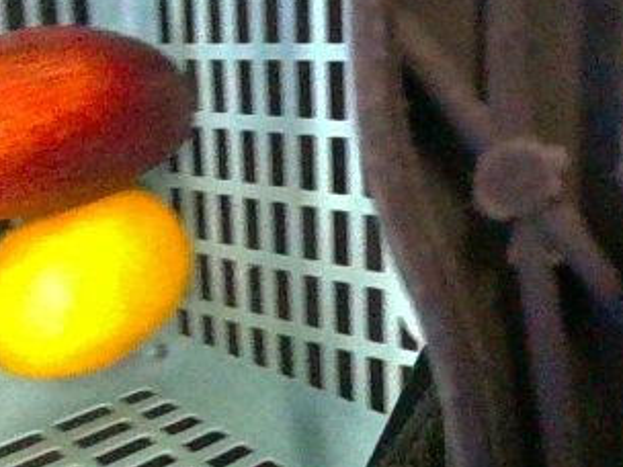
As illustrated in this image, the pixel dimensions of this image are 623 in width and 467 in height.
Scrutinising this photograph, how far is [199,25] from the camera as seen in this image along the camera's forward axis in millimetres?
302

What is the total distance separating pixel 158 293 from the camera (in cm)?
34.2

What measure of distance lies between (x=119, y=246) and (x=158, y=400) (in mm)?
70

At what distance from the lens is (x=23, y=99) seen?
27.3 cm

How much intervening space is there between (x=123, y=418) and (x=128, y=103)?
5.12 inches

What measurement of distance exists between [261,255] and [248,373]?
0.052 metres

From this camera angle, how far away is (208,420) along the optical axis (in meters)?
0.338

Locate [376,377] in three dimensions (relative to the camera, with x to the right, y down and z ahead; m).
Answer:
(0.023, 0.050, 0.288)

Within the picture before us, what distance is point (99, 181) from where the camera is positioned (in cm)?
30.6

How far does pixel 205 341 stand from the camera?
0.350 metres

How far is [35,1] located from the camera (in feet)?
1.051

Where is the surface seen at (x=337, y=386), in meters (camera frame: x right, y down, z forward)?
(0.010, 0.055, 0.300)

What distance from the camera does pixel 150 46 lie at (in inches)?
12.13

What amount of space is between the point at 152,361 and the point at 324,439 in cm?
9.4

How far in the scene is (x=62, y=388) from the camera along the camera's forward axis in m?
0.348

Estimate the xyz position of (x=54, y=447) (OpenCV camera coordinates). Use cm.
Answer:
(-9.7, 8.2, 32.7)

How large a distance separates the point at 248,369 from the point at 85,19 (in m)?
0.155
